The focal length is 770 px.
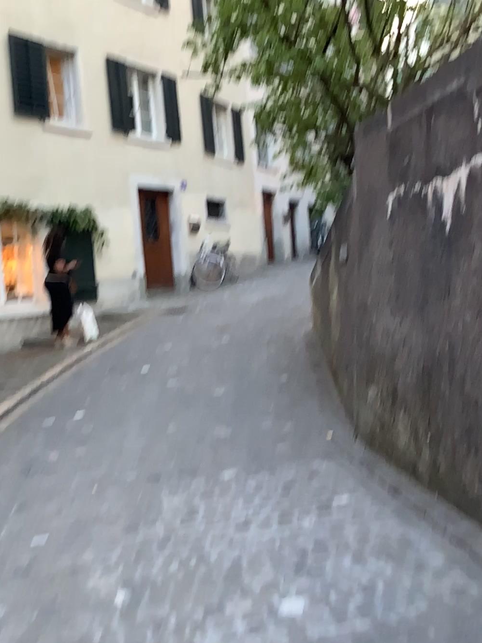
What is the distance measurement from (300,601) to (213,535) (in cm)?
91

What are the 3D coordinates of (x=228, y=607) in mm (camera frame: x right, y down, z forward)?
(-50, 1171, 3256)

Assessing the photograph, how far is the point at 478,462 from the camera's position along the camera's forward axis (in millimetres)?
3579

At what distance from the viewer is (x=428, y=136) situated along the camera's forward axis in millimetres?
4099

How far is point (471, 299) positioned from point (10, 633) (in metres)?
2.48

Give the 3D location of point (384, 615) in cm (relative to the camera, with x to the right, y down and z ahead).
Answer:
(55, 113, 305)

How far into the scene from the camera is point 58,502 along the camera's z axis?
4.89 m

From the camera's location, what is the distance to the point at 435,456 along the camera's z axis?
402 centimetres

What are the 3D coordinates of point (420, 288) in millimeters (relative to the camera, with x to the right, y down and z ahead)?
(982, -179, 4207)

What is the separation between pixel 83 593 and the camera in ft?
11.7

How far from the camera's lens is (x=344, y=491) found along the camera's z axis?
14.7ft

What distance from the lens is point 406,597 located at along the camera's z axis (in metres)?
3.18

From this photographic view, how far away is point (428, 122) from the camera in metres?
4.09

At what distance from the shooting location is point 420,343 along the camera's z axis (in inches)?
164
